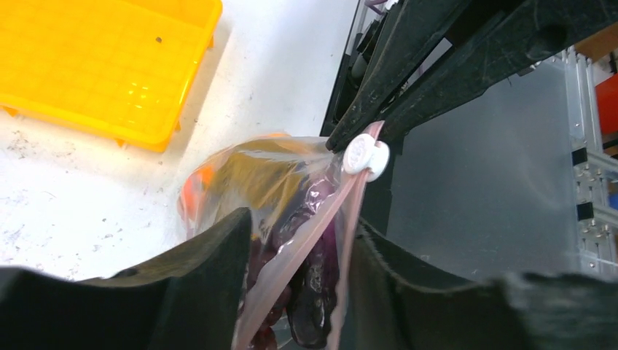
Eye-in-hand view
**Taking the white slider as the reference, is the bag located at column 278, row 175 closer or farther from the camera's point of view?**
farther

**Is the white slider less than 0.033 meters wide from edge to edge?**
yep

